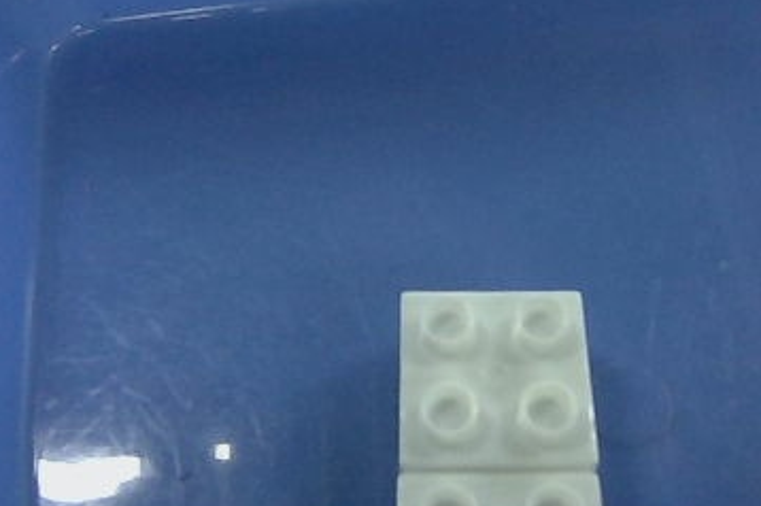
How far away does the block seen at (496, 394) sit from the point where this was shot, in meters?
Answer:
0.167
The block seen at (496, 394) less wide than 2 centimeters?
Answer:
no
